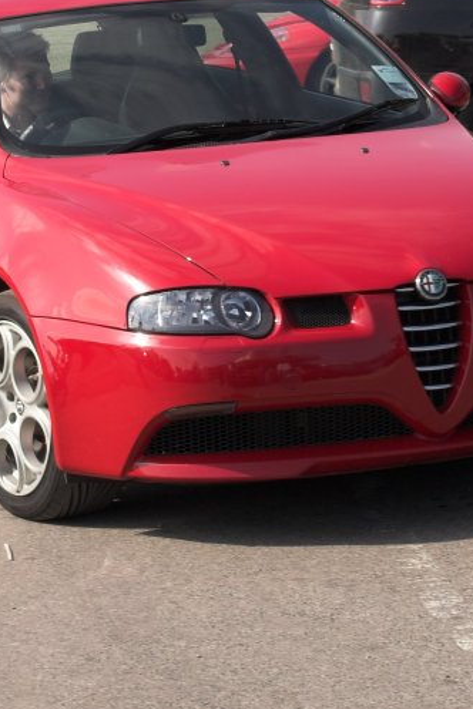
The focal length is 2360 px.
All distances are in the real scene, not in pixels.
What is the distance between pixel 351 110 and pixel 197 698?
2.84 meters

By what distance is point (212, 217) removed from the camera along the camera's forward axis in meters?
6.48

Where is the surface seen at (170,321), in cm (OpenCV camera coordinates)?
(-17, -9, 622)

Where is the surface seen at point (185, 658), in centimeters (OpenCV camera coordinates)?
(-12, 69, 542)

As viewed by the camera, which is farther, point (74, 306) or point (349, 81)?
point (349, 81)

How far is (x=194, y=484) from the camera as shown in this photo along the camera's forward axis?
640cm

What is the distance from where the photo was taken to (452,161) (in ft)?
23.1

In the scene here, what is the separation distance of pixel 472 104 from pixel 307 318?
6.71 m

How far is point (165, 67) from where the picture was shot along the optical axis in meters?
7.44

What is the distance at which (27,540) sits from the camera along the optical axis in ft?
21.5

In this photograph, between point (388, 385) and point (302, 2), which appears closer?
point (388, 385)

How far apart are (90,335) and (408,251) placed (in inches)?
35.0

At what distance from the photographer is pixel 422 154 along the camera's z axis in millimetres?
7084

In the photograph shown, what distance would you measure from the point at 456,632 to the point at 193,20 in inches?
110

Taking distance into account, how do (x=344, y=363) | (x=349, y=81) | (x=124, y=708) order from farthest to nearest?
1. (x=349, y=81)
2. (x=344, y=363)
3. (x=124, y=708)

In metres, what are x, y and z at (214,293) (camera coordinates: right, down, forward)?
(-0.06, -0.16, 6.23)

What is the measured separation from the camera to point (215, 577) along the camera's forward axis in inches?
240

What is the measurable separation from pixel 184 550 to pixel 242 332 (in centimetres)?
63

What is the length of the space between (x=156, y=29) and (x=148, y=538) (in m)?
1.88

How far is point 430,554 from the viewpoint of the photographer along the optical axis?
20.4 ft

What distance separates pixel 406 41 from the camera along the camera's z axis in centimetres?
1276

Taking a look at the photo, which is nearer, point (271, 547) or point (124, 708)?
point (124, 708)

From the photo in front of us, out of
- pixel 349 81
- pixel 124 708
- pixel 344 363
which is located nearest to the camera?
pixel 124 708
